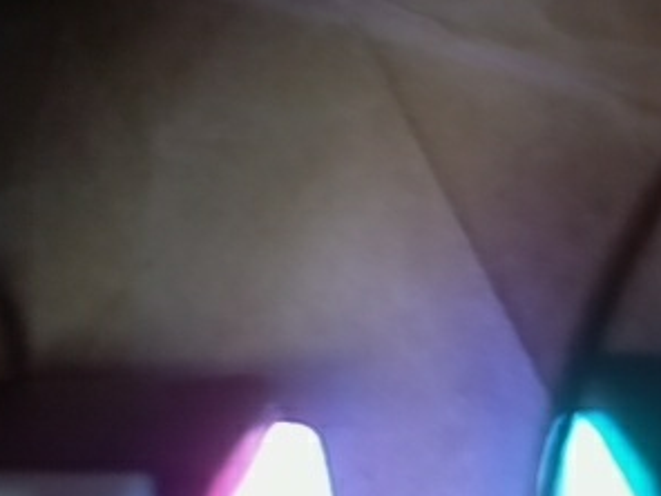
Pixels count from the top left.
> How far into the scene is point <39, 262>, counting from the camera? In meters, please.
around 0.07 meters
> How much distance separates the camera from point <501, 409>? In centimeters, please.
around 7 centimeters
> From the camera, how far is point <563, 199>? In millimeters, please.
around 70 millimeters
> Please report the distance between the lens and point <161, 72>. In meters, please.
around 0.08 meters
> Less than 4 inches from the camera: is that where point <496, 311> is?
yes
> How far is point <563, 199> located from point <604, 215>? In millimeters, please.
around 4 millimeters
